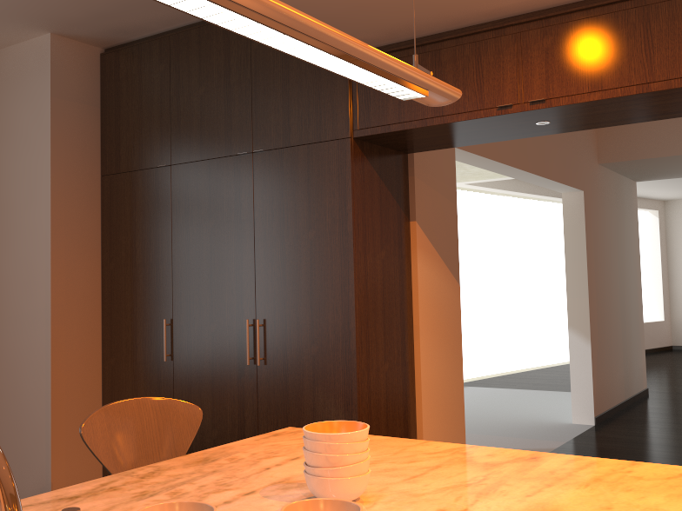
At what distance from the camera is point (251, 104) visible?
4352mm

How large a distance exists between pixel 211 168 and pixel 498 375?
825 centimetres

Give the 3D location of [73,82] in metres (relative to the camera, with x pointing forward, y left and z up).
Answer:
(4.86, 1.72, 1.11)

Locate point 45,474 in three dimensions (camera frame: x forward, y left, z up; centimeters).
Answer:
(464, 179, -133)

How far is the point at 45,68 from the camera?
4.74 metres

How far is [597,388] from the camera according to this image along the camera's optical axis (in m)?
7.65

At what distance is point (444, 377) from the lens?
4718 mm

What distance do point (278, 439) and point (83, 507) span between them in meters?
0.77

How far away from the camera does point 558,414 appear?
8136 millimetres

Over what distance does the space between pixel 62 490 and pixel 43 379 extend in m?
3.22

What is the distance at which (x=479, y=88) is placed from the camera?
364cm

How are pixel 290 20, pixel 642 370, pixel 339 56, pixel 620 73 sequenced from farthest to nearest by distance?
pixel 642 370, pixel 620 73, pixel 339 56, pixel 290 20

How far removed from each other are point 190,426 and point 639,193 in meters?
13.7

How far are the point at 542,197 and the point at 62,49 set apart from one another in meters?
9.54

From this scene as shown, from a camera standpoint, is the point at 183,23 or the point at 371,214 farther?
the point at 183,23

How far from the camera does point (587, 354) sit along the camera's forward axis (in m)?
7.55

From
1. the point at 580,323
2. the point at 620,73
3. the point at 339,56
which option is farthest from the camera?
the point at 580,323

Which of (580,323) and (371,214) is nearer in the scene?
(371,214)

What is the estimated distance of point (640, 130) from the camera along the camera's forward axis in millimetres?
7918

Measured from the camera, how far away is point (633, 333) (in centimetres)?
911

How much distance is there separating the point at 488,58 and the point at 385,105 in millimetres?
566

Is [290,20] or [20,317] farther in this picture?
[20,317]

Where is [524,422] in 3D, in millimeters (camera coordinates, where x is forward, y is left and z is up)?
(7711, -1796, -1645)
